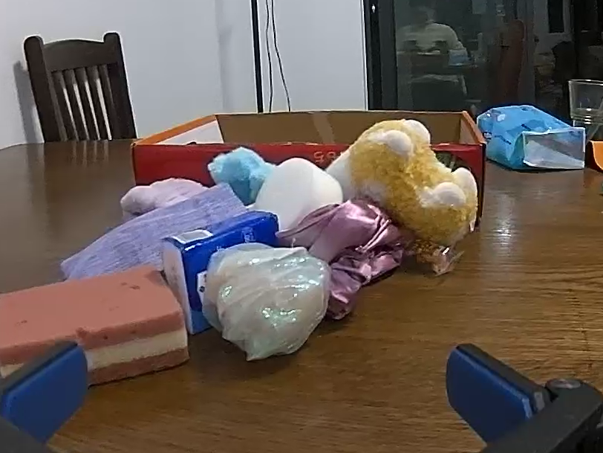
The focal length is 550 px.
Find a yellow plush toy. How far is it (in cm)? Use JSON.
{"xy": [393, 166], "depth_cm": 37.4}
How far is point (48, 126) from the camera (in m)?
1.139
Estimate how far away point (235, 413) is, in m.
0.240
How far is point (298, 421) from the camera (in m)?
0.232
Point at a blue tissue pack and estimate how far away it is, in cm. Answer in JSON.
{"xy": [186, 253], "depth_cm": 30.0}
